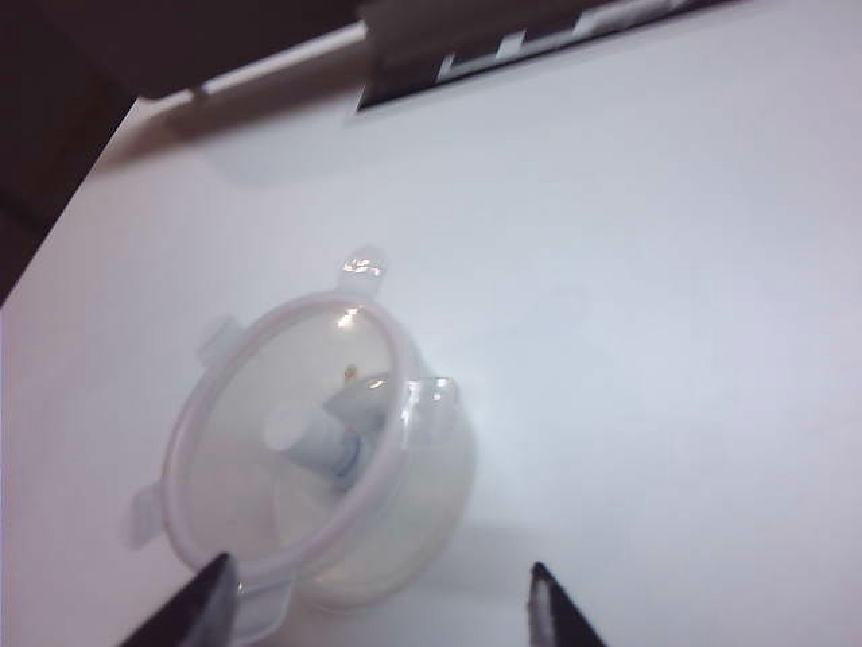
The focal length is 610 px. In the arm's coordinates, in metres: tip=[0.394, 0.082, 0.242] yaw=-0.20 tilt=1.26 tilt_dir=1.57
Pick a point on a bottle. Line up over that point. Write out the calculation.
Bottle: pixel (338, 446)
Spot straight below the gripper: below the image
Offset right in the image: about -0.155 m
Offset up in the image: about 0.123 m
Image right, in the arm's axes = (cos(yaw), sin(yaw)) = (cos(-0.20), sin(-0.20)) = (0.980, -0.199)
Image up, in the arm's axes = (-sin(yaw), cos(yaw)) = (0.199, 0.980)
Move = offset right * image right + offset up * image up = -0.155 * (0.980, -0.199) + 0.123 * (0.199, 0.980) = (-0.127, 0.151) m
Goal = tip + move = (0.394, 0.082) + (-0.127, 0.151) = (0.267, 0.233) m
Distance to move = sqrt((-0.127)^2 + 0.151^2) = 0.197 m
Lined up already (within 0.02 m)? 0.197 >= 0.02, so no
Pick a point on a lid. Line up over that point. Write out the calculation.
Lid: pixel (257, 406)
Spot straight below the gripper: below the image
Offset right in the image: about -0.202 m
Offset up in the image: about 0.149 m
Image right, in the arm's axes = (cos(yaw), sin(yaw)) = (cos(-0.20), sin(-0.20)) = (0.980, -0.199)
Image up, in the arm's axes = (-sin(yaw), cos(yaw)) = (0.199, 0.980)
Move = offset right * image right + offset up * image up = -0.202 * (0.980, -0.199) + 0.149 * (0.199, 0.980) = (-0.168, 0.186) m
Goal = tip + move = (0.394, 0.082) + (-0.168, 0.186) = (0.226, 0.268) m
Distance to move = sqrt((-0.168)^2 + 0.186^2) = 0.251 m
Lined up already (within 0.02 m)? 0.251 >= 0.02, so no
